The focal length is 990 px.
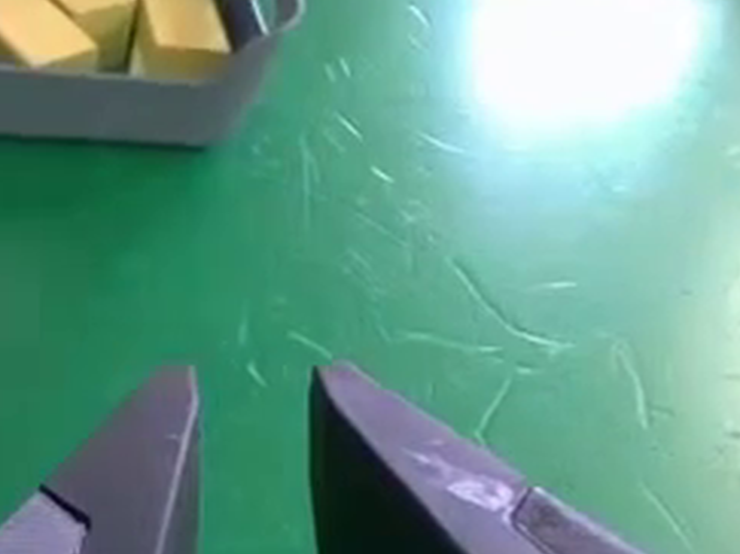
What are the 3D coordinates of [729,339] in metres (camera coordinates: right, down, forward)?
(0.127, 0.022, 0.394)

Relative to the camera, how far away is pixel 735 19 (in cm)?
59.9

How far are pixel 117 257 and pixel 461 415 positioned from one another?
0.119 m

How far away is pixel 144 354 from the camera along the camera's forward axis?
0.293 m

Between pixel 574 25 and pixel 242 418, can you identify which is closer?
pixel 242 418

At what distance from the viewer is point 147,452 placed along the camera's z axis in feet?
0.266

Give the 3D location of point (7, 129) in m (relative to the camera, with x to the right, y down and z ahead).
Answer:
(-0.124, -0.051, 0.326)

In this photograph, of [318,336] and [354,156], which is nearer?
[318,336]

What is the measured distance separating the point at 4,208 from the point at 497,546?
0.278 metres

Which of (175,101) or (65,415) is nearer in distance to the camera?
(65,415)

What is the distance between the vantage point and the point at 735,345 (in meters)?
0.392

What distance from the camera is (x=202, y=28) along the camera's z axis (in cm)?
36.3

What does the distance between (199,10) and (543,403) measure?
18.7 centimetres

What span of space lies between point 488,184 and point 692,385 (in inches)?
4.19

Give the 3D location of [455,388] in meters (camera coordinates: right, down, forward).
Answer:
(0.025, 0.035, 0.329)

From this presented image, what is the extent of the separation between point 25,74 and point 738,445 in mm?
263

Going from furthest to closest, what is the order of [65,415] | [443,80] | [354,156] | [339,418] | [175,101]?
[443,80]
[354,156]
[175,101]
[65,415]
[339,418]

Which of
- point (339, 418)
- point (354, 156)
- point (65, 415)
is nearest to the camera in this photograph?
point (339, 418)

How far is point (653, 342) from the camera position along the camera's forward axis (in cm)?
37.8

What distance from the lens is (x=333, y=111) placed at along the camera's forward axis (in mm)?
412

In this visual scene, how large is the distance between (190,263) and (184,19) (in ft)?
0.327

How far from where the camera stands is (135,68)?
14.17 inches

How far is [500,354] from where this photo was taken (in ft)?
1.138
